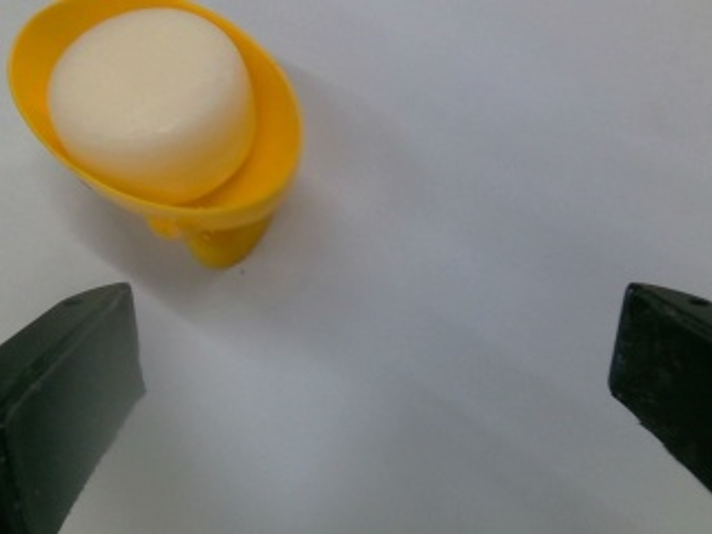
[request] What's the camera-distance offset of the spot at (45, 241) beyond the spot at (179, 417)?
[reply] ~31mm
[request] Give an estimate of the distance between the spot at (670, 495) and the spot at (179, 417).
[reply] ~162mm
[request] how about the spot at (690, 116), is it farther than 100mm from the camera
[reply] yes
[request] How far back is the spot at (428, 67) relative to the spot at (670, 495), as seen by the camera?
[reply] ~76mm
